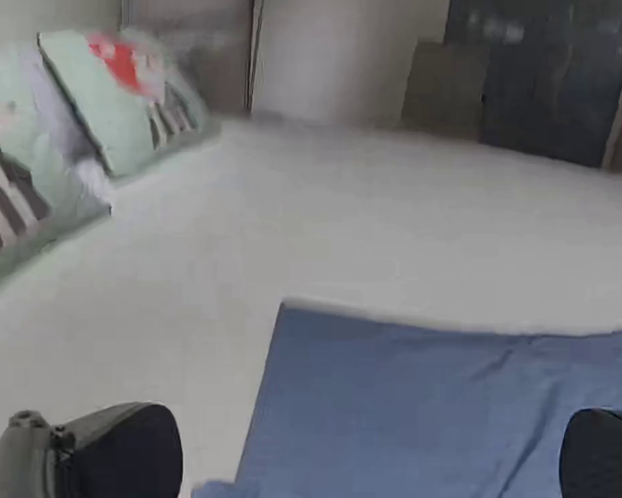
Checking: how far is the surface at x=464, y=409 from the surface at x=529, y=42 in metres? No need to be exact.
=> 2.75 metres
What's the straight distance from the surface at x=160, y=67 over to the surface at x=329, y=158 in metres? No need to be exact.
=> 0.52 metres
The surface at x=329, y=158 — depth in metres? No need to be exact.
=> 0.94 metres
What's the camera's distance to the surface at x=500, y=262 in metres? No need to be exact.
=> 0.55 metres
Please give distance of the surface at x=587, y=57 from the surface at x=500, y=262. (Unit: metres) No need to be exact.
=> 2.63 metres
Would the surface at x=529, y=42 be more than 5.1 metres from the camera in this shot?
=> nope
